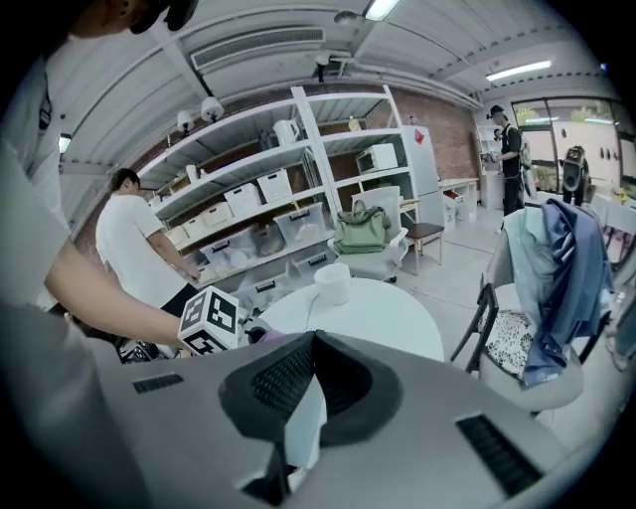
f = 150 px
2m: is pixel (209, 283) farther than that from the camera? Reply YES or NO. NO
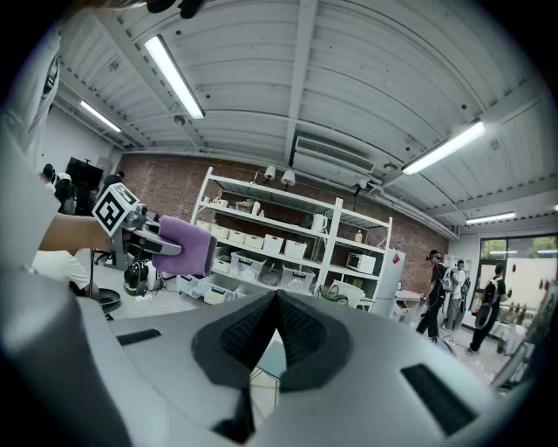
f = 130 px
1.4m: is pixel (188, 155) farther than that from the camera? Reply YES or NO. YES
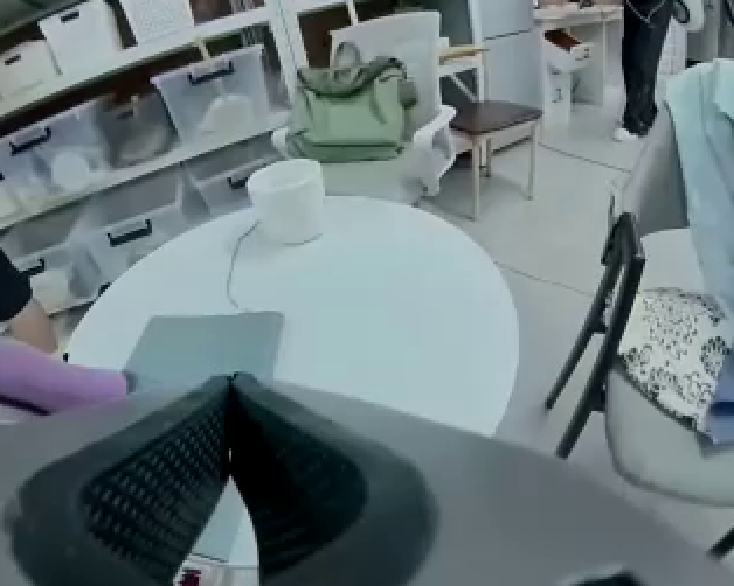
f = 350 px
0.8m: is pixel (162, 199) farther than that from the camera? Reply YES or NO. YES
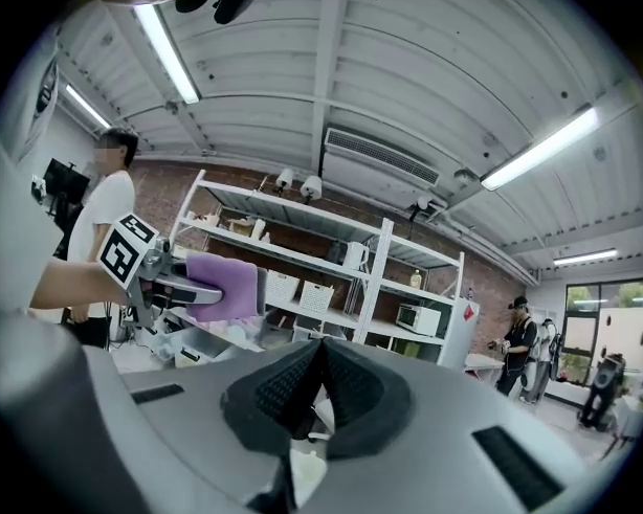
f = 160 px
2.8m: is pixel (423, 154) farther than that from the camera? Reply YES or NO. NO
